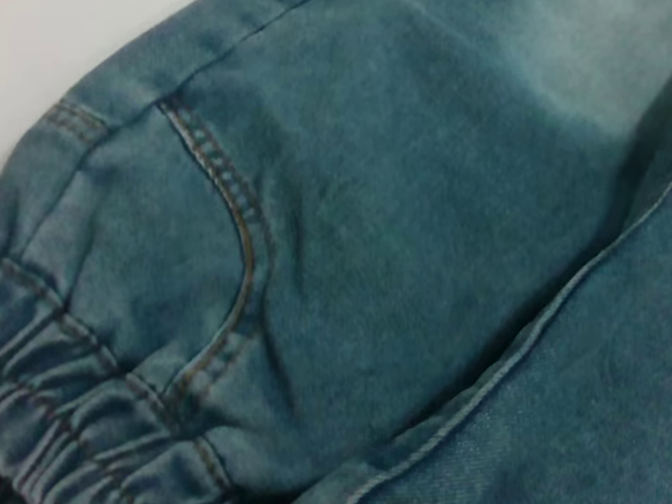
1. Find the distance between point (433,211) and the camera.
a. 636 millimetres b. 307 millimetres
b. 307 millimetres
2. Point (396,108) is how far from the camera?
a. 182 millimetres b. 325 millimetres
b. 325 millimetres
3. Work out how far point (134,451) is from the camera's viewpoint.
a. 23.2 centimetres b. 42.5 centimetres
a. 23.2 centimetres
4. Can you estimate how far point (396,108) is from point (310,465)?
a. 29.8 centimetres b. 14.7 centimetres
b. 14.7 centimetres
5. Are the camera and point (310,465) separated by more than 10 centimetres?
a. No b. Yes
b. Yes
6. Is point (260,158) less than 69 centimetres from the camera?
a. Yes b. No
a. Yes
